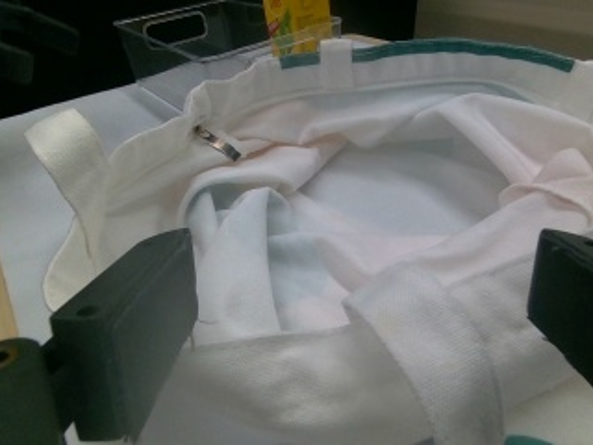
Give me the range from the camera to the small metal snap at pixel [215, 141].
roughly 278 millimeters

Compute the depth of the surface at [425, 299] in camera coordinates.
roughly 104 millimeters

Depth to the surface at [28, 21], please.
roughly 369 millimeters

